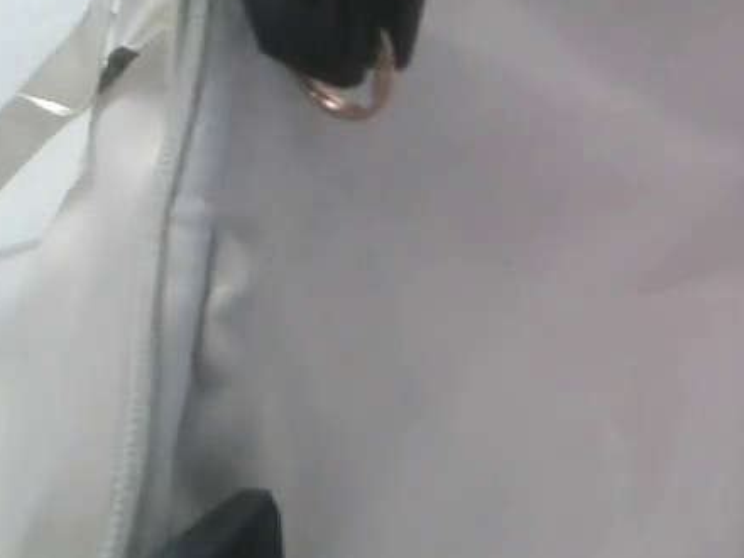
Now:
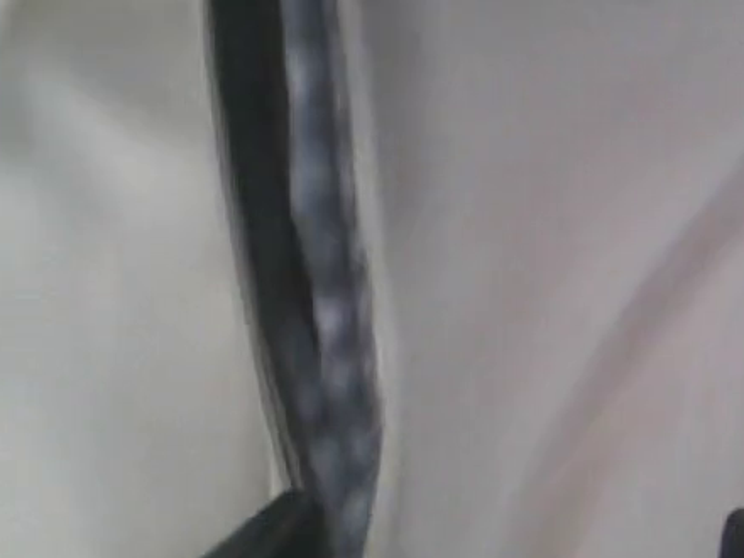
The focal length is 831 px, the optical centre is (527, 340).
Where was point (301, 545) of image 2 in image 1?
on the gripper
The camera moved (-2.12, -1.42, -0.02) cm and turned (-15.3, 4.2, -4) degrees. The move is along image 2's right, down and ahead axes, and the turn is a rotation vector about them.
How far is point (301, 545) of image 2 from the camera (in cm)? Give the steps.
Match in image 1: it moves with the camera, so can't triangulate
Depth ≈ 10.4 cm
